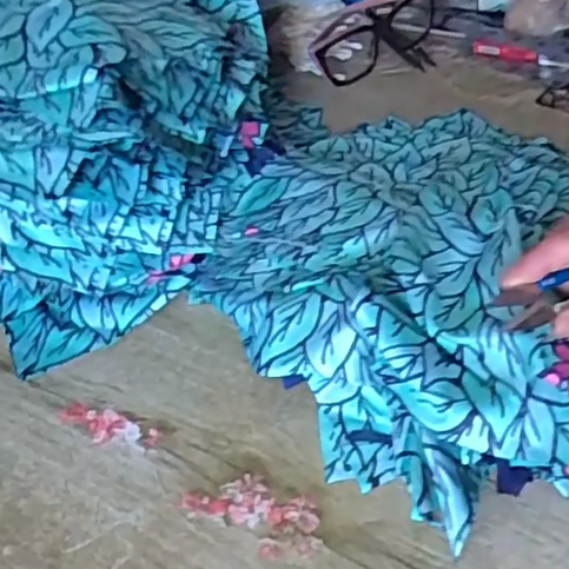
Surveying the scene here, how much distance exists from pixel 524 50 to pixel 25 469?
51.4cm

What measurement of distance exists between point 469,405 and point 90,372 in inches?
9.13

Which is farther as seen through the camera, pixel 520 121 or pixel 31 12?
pixel 520 121

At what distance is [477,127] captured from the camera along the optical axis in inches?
22.16

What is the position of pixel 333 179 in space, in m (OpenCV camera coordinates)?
(0.034, -0.070, 0.487)

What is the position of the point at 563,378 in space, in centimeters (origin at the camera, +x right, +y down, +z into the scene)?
(13.2, 4.4, 33.4)

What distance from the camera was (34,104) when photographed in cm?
44.3

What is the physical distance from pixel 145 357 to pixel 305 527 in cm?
15.1

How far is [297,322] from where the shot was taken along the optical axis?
0.402m

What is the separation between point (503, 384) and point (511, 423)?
19 millimetres

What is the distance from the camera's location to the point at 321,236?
43.8cm

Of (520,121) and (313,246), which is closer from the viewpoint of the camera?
(313,246)

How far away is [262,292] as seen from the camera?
0.427 metres

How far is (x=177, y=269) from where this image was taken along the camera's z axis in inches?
18.67

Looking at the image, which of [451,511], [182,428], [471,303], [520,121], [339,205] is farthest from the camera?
[520,121]

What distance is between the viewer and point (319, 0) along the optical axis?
0.682 meters

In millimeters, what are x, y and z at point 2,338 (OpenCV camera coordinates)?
(-174, 33, 487)

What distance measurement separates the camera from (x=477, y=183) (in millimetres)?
448

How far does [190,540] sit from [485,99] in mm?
421

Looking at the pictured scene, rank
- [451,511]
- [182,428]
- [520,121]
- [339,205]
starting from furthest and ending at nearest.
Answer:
[520,121], [339,205], [182,428], [451,511]

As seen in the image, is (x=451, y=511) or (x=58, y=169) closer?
(x=451, y=511)

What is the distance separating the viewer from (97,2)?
0.487 metres

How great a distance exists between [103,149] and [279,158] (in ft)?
0.424
